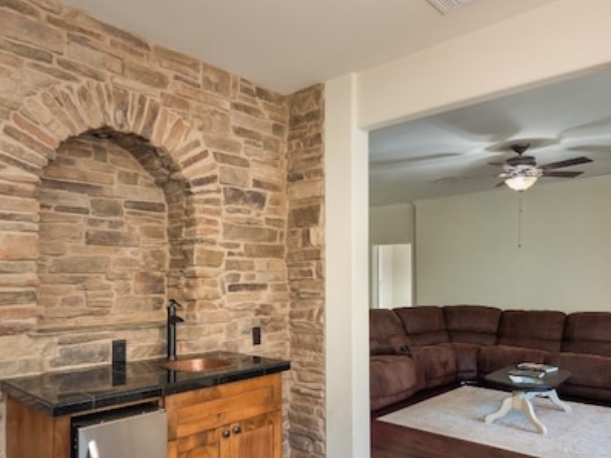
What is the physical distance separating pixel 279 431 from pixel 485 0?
2.35 m

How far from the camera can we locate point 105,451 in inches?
68.2

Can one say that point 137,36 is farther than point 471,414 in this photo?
No

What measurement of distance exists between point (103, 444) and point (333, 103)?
2.49 m

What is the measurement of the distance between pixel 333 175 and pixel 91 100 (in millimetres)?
1558

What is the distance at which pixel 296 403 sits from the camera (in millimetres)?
3324

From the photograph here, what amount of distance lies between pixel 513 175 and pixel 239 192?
3171 millimetres

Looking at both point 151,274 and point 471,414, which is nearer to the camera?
point 151,274

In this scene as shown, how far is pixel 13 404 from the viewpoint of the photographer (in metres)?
1.91

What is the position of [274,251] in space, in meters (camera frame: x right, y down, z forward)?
(-0.23, 0.17, 3.42)

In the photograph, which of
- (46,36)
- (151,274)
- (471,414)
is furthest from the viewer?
(471,414)

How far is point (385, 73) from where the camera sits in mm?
3151

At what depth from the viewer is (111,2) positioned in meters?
2.39

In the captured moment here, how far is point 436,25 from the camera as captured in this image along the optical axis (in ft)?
8.89

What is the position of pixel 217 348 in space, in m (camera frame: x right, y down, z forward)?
(-0.56, 0.76, 2.97)

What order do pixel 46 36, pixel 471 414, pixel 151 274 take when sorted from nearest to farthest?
1. pixel 46 36
2. pixel 151 274
3. pixel 471 414

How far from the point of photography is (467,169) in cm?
624

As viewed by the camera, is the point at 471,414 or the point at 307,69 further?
the point at 471,414

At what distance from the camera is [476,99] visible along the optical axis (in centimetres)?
280

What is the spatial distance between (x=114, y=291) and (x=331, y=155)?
5.39 ft

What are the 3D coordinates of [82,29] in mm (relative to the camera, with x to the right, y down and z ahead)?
(-1120, -983, 2459)

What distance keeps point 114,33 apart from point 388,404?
4.23 m

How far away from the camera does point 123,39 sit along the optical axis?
2.63 metres
